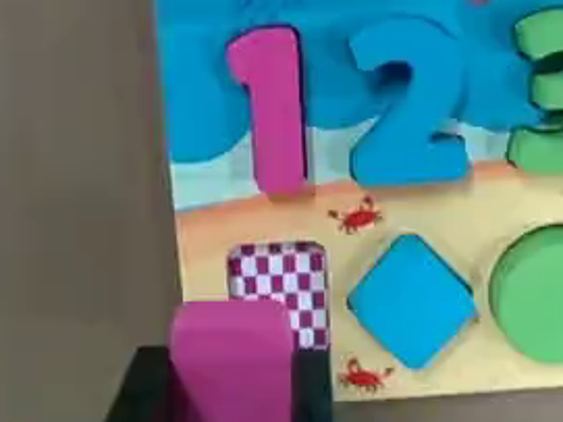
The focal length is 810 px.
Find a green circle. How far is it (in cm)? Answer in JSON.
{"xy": [561, 289], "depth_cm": 20.0}
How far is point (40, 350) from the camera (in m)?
0.212
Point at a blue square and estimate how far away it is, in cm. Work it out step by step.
Location: (410, 300)
Edges: (374, 264), (450, 340)
Apparent span = sqrt((450 - 374)^2 + (340 - 264)^2) = 107 px
True span ≈ 2.8 cm
Distance from the camera = focal length * true span / apparent span = 810 * 2.8 / 107 = 21.2 cm
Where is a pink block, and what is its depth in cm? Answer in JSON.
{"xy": [229, 348], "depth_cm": 14.6}
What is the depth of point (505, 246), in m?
0.204
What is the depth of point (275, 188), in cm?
19.2
